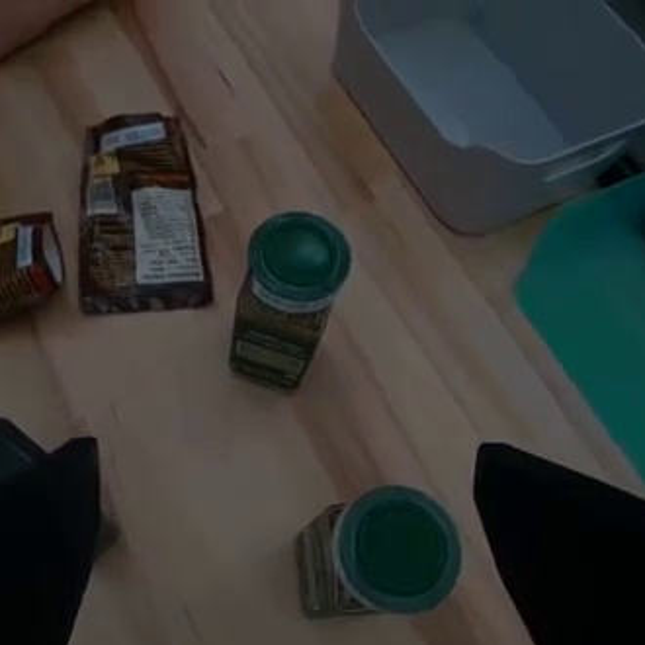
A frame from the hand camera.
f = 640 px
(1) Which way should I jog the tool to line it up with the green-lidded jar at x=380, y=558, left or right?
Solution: Right.
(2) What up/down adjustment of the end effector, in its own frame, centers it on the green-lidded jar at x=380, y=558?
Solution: Down by 90 mm.
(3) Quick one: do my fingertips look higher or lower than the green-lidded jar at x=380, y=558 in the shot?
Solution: Higher.
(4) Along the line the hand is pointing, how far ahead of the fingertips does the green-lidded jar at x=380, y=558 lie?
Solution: 89 mm.
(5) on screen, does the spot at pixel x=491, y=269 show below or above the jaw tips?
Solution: Above.
